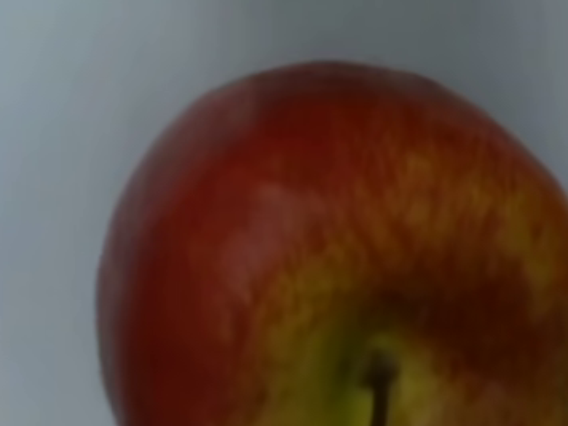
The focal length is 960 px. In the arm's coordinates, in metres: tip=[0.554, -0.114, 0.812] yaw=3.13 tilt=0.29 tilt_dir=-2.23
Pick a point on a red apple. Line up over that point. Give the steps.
Red apple: at (340, 267)
Where the gripper would land: (241, 323)
Gap right in the picture ≈ 0.013 m
Gap up in the picture ≈ 0.007 m
Picture right, in the arm's axes = (cos(yaw), sin(yaw)) = (cos(3.13), sin(3.13)) = (-1.000, 0.012)
Picture up, in the arm's axes = (-sin(yaw), cos(yaw)) = (-0.012, -1.000)
Move = gap right × picture right + gap up × picture up = 0.013 × (-1.000, 0.012) + 0.007 × (-0.012, -1.000) = (-0.013, -0.007) m
New position = tip + move = (0.554, -0.114) + (-0.013, -0.007) = (0.541, -0.121) m
Length of the move = √((-0.013)² + (-0.007)²) = 0.015 m
Already lined up (within 0.02 m)? 0.015 < 0.02, so yes
